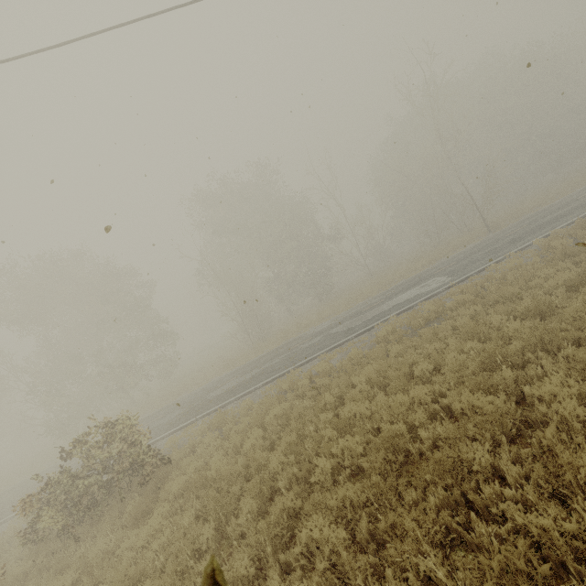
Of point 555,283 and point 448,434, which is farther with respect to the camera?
point 555,283

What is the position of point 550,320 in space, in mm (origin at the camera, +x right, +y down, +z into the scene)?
(6055, 656, 6883)

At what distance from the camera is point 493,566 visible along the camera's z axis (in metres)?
2.82

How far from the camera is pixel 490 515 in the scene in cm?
380

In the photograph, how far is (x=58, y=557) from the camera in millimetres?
7801

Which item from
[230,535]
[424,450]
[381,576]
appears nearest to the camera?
[381,576]

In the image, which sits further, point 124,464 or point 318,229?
point 318,229

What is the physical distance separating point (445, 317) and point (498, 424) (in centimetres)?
636

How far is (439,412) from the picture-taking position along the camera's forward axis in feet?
20.0

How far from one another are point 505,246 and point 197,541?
1812cm

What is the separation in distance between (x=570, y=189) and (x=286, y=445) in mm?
31127

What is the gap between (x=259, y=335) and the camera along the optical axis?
2747 centimetres

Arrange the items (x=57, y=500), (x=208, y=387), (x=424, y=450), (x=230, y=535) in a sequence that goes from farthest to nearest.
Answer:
(x=208, y=387), (x=57, y=500), (x=230, y=535), (x=424, y=450)

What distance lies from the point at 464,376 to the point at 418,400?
1.14 m

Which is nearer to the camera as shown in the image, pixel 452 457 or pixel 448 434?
pixel 452 457

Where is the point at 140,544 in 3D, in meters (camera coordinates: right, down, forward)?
(-3.24, 5.34, 6.22)

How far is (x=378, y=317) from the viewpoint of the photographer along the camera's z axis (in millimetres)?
14938

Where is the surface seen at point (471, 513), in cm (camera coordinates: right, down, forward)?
(223, 275, 366)

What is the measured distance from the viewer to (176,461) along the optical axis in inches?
384

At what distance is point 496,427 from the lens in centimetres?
461

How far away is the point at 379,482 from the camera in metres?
4.52
